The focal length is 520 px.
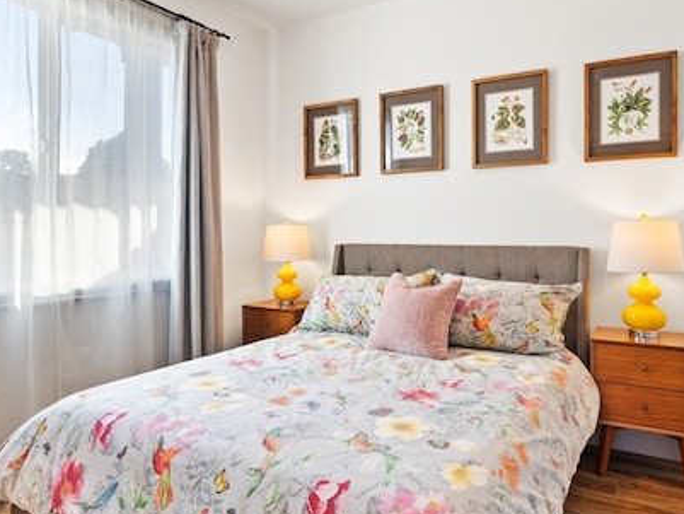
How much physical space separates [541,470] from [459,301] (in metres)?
1.22

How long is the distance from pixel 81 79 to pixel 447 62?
7.07 ft

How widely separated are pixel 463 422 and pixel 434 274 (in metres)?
1.44

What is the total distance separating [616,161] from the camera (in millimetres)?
2812

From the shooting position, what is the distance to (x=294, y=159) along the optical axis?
4004mm

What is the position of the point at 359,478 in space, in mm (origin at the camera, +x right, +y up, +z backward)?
(41, -518, -1206)

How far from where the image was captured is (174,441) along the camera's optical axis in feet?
4.84

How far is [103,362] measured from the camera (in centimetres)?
297

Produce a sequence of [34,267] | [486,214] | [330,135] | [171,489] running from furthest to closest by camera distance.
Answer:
[330,135] → [486,214] → [34,267] → [171,489]

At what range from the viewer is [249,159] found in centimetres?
397

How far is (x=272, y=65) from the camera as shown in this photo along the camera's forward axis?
409 centimetres

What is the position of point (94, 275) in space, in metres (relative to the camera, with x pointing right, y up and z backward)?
(-1.36, -0.10, -2.92)

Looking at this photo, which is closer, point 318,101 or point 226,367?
point 226,367

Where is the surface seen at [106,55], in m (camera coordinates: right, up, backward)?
(-1.30, 1.12, -2.94)

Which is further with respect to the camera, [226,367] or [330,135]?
[330,135]

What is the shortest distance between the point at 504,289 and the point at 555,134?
3.41 feet

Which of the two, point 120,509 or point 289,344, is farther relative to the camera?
point 289,344

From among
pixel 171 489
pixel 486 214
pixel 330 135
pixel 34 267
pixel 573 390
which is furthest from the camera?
pixel 330 135

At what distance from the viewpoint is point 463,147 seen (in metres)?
3.28

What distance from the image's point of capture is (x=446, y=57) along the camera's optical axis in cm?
334

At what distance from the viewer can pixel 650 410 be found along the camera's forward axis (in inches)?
93.9

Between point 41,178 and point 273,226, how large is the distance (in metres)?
1.43

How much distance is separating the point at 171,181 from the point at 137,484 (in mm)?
2202
